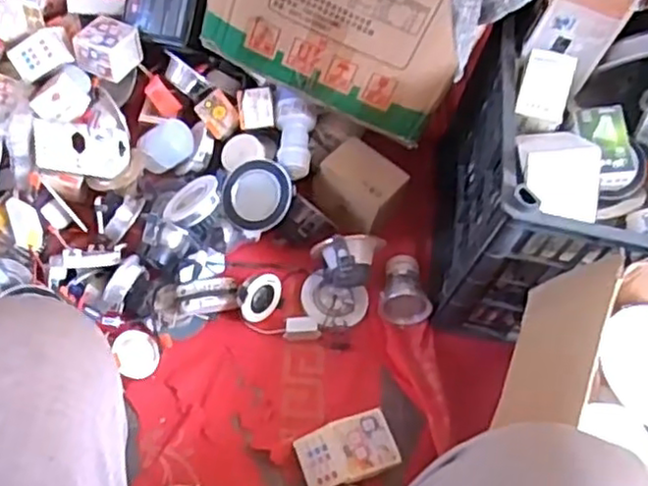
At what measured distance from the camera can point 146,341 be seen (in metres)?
0.859

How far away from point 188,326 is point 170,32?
0.413 meters

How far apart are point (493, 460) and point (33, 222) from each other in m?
0.634

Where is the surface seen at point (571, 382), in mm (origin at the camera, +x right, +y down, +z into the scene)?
(225, 128, 656)

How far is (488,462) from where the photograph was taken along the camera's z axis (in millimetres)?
416

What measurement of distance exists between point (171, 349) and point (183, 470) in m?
0.150

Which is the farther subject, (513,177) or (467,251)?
(467,251)

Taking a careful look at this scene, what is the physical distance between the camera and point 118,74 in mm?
950

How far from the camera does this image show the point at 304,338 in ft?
2.979

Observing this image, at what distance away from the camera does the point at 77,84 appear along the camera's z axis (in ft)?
3.086

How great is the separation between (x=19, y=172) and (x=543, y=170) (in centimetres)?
63.2

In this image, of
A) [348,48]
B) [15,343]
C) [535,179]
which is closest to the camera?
[15,343]

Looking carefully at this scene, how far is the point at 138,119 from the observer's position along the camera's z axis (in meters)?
0.995

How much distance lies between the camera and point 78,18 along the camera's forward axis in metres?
0.997

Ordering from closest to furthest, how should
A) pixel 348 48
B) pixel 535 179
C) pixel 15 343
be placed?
1. pixel 15 343
2. pixel 535 179
3. pixel 348 48

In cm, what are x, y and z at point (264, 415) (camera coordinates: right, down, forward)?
(-7.4, 21.4, 85.0)

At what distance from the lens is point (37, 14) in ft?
3.226

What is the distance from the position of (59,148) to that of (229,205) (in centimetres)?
23.4

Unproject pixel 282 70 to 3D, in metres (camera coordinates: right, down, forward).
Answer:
(-0.055, -0.223, 0.901)

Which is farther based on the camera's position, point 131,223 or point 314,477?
point 131,223

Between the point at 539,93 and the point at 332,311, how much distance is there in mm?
365

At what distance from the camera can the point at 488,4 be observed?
0.696m

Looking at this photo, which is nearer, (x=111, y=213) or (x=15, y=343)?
(x=15, y=343)
